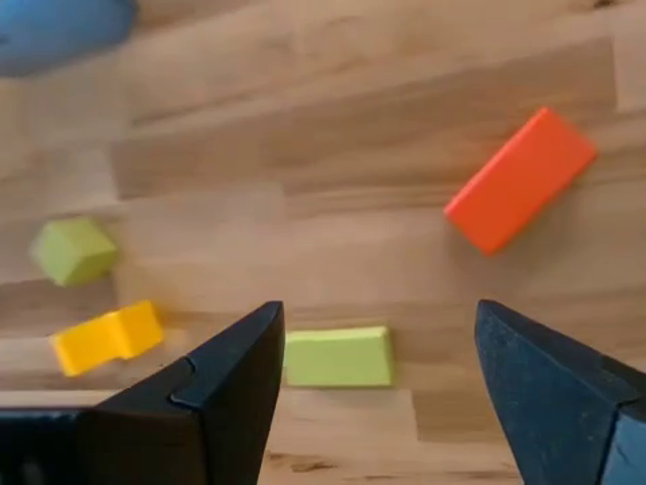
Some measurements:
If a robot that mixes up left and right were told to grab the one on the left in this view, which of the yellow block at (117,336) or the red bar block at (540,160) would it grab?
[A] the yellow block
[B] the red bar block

B

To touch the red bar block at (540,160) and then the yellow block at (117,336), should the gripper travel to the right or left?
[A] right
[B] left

B

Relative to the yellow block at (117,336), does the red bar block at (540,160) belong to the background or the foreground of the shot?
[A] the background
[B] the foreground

B

